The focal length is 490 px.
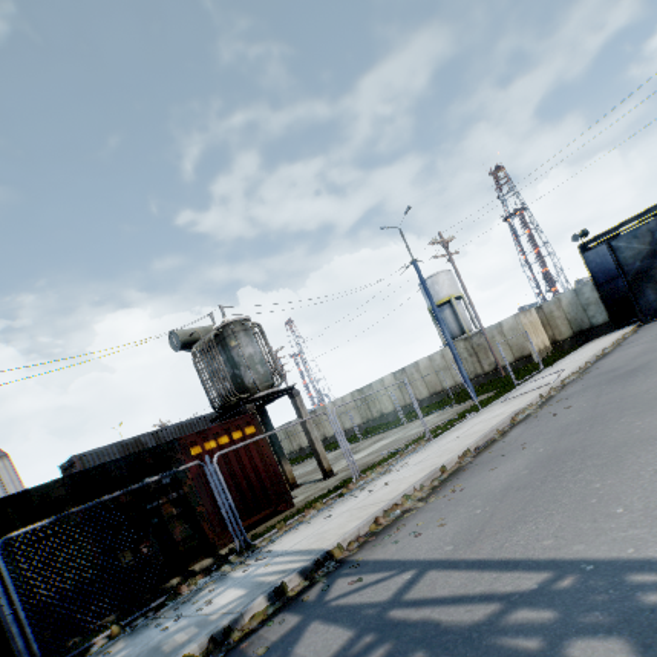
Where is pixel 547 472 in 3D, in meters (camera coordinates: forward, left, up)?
(7.01, -3.35, -2.22)

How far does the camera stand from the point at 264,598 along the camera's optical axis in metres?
6.41

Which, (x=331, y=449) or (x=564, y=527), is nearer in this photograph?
(x=564, y=527)

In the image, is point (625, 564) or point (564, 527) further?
point (564, 527)

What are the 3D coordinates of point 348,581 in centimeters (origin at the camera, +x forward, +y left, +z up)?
(610, -27, -336)

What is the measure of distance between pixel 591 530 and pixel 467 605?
58.6 inches

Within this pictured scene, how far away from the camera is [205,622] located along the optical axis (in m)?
6.36

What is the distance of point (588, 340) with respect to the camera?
3165 centimetres

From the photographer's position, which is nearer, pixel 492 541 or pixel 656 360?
pixel 492 541

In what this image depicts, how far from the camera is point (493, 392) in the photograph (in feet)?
77.6

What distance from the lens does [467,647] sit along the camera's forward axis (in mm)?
3421

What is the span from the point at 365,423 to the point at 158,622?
34.4m

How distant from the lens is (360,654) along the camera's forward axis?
404 cm

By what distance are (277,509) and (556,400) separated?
8635mm

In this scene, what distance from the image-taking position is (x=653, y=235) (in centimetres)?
2882

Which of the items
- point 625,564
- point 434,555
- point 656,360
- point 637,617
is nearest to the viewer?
point 637,617

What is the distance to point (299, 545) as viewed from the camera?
8509 millimetres

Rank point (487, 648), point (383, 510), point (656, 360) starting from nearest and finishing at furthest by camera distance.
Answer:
point (487, 648) < point (383, 510) < point (656, 360)

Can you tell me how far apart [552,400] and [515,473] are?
7309 mm

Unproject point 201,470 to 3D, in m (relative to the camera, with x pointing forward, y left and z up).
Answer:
(12.51, 3.22, -3.73)

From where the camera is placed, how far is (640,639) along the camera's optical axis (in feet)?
8.78

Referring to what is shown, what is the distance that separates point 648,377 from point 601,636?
33.1 feet

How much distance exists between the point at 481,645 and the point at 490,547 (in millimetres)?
1891
